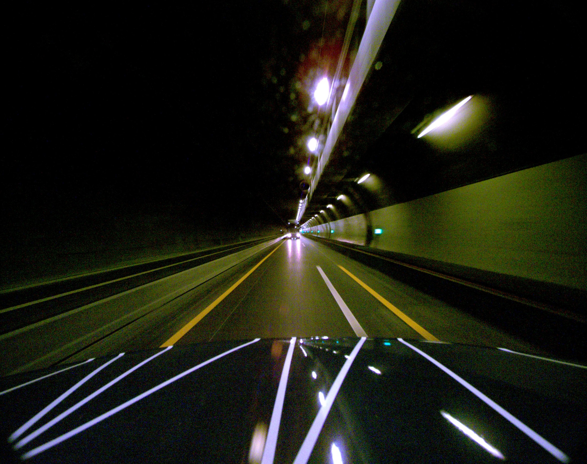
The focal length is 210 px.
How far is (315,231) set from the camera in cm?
6602

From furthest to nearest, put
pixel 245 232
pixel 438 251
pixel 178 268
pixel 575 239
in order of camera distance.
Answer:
pixel 245 232 > pixel 178 268 > pixel 438 251 > pixel 575 239

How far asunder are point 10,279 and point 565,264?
16654mm

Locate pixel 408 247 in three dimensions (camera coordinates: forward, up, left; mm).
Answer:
(11652, -732, -6451)

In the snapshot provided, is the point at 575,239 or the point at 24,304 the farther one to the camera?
the point at 24,304

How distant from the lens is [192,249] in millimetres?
19925

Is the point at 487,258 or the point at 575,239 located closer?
the point at 575,239

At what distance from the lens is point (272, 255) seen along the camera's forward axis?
47.5ft

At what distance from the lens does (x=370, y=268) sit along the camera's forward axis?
9.17 metres

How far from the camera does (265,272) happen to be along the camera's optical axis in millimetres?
8588

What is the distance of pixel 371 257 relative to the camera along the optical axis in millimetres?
12499

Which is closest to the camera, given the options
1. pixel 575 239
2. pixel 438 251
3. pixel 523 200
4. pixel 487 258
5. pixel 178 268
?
pixel 575 239

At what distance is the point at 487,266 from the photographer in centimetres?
684

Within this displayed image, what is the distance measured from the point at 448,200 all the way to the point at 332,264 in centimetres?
562

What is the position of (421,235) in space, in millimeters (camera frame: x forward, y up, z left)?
(10643, -47, -6556)

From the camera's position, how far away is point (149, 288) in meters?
6.64

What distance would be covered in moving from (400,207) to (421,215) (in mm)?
1875

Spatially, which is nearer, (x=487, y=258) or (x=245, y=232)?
(x=487, y=258)

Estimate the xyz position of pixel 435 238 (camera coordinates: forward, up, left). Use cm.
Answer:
(959, -17, -653)

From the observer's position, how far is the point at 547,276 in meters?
5.18

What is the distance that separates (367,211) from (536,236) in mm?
12373

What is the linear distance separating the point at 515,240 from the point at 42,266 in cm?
1677

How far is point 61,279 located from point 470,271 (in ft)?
50.7
